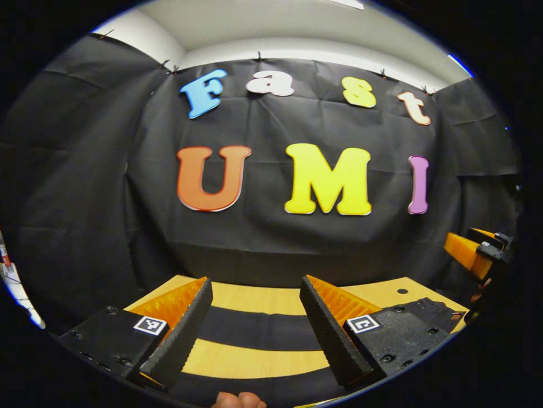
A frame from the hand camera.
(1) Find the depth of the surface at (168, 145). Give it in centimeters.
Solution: 68.6 centimeters.
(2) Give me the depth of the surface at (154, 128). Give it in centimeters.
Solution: 65.7 centimeters.
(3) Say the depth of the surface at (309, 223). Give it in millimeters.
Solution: 657 millimeters.
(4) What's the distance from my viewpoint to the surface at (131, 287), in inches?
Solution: 23.1 inches.
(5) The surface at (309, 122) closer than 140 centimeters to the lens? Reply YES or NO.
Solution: YES.
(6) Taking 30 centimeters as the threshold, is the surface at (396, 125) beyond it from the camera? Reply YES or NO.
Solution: YES.
